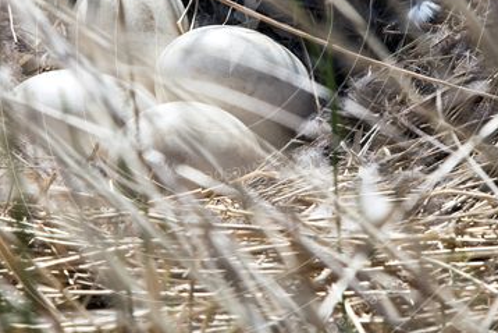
- What does the white egg located at x=241, y=80 measure lengthwise in mm?
- Maybe 82 mm.
- Give the depth of the white egg located at x=241, y=80 relative to the camera. Give it in mm.
- It's about 794 mm away.
